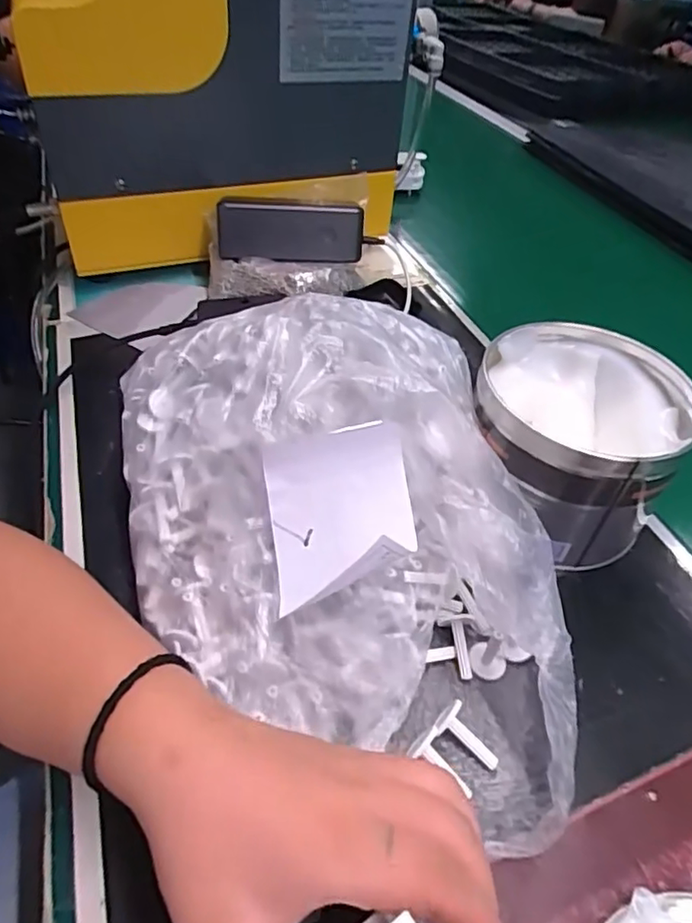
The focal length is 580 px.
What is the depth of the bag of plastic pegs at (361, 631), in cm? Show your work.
Opposite edges: (153, 341), (555, 839)
True size ≈ 34.0 cm
Size in pixels = √((555 - 153)² + (839 - 341)²) = 640 px
Distance from the camera = focal length × true size / size in pixels = 580 × 34.0 / 640 = 30.8 cm
